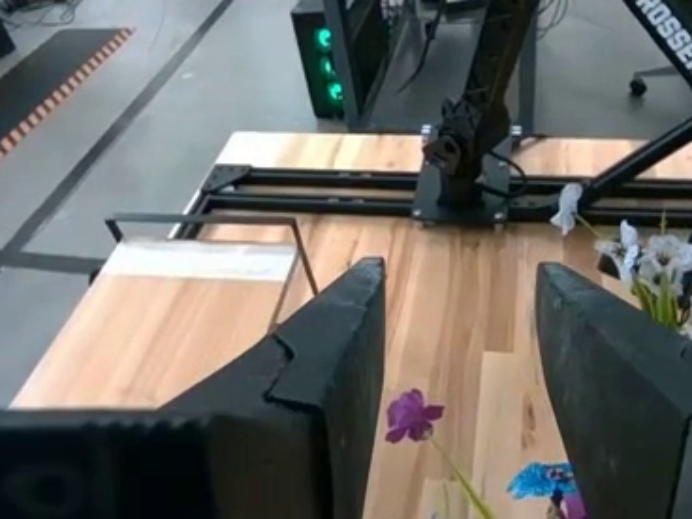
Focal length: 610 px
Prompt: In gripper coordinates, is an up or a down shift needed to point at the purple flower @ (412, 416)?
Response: Down.

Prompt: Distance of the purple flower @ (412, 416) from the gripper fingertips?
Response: Approximately 26.9 cm.

